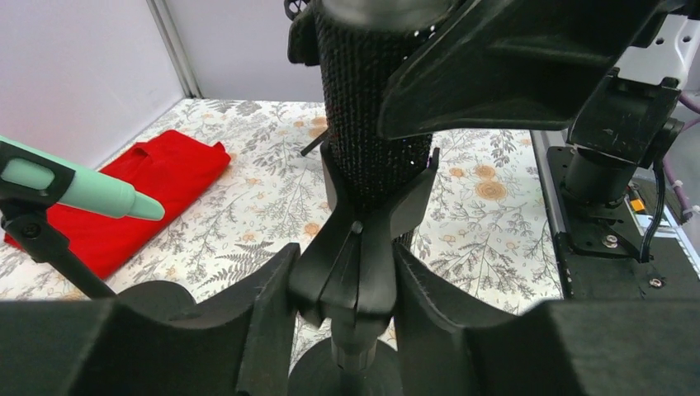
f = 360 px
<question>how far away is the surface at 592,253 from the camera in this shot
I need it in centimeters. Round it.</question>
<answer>37</answer>
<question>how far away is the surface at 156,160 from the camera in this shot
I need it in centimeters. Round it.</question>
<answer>53</answer>
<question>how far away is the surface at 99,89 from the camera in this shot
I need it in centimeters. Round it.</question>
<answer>63</answer>
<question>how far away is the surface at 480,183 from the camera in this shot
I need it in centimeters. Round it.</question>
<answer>48</answer>
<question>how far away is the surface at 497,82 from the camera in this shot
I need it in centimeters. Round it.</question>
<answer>10</answer>
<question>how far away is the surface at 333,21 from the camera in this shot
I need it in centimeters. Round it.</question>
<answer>9</answer>
